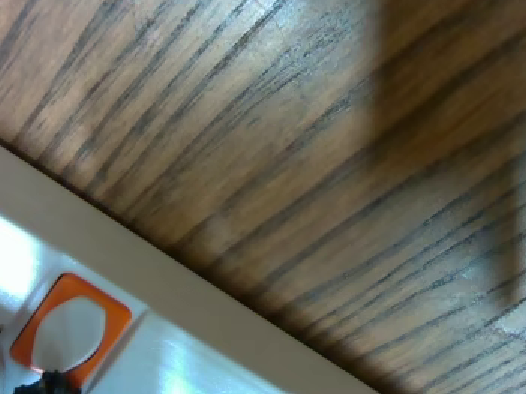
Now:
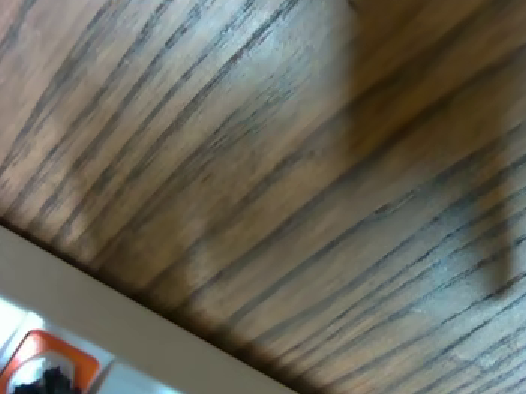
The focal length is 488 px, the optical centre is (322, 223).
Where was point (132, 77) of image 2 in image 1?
[182, 9]
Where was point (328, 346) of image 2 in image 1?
[367, 313]
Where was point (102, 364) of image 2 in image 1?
[134, 315]
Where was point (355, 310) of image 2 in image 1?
[398, 275]
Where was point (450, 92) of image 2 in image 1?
[518, 34]
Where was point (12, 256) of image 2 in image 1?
[47, 199]
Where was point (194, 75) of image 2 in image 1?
[246, 9]
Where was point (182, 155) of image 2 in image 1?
[228, 97]
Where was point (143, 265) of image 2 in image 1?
[179, 218]
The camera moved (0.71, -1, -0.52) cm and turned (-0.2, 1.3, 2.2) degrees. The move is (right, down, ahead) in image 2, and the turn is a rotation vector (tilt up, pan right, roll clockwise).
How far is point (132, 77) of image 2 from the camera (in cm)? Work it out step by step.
Same point in image 1: (182, 9)
Lens distortion: small
Without the rotation = (182, 9) rotated by (0.2, -1.3, -2.2) degrees = (161, 11)
Parallax in y = 11 − 77 = -66 px
Pixels from centre = 11 − 223 = -212 px
Depth = (focal length × move down − pixels from centre × move ahead) / parallax = (488 × (-1) − (-212) × (-0.52)) / (-66) = (-488 − 110.24) / (-66) = -598.24 / (-66) = 9.1 cm
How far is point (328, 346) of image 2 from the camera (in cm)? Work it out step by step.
Same point in image 1: (367, 313)
Lens distortion: small
Without the rotation = (367, 313) rotated by (0.2, -1.3, -2.2) degrees = (359, 309)
Parallax in y = 309 − 346 = -37 px
Pixels from centre = 309 − 223 = 86 px
Depth = (focal length × move down − pixels from centre × move ahead) / parallax = (488 × (-1) − 86 × (-0.52)) / (-37) = (-488 − (-44.72)) / (-37) = -443.28 / (-37) = 12.0 cm
